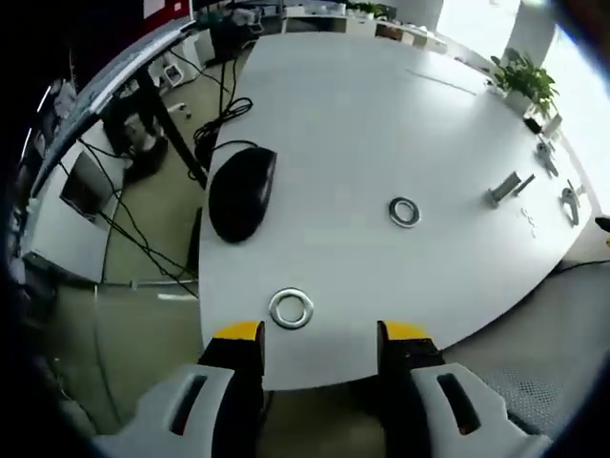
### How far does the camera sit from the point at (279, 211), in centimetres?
20.2 centimetres

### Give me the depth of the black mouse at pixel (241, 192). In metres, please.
0.178 metres

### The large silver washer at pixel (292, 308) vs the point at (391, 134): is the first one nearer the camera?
yes

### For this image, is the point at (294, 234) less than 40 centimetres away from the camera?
yes

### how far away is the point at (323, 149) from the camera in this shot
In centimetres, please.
23.9 centimetres

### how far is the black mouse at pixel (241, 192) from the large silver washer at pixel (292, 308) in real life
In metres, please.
0.116 metres

